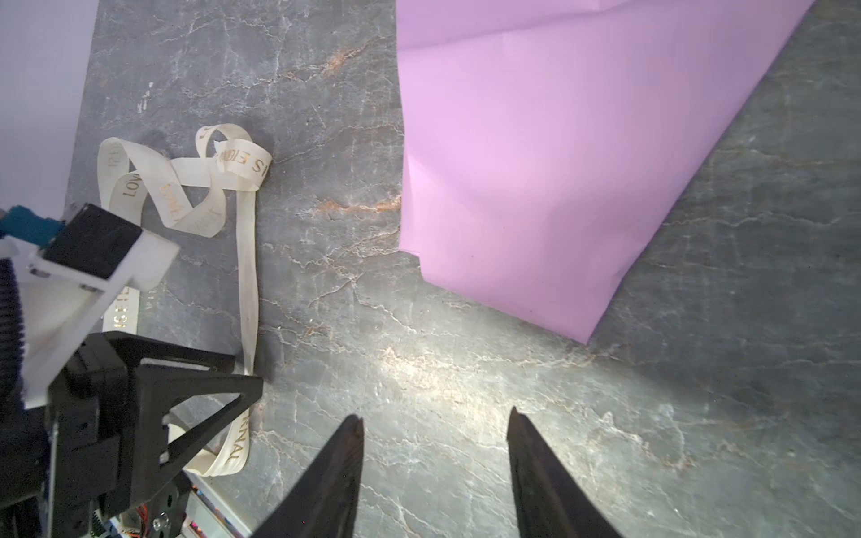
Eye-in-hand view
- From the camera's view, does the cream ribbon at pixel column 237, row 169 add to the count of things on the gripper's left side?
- Yes.
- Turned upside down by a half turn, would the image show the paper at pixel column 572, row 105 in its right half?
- No.
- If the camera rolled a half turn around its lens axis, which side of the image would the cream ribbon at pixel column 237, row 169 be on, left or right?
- Right.
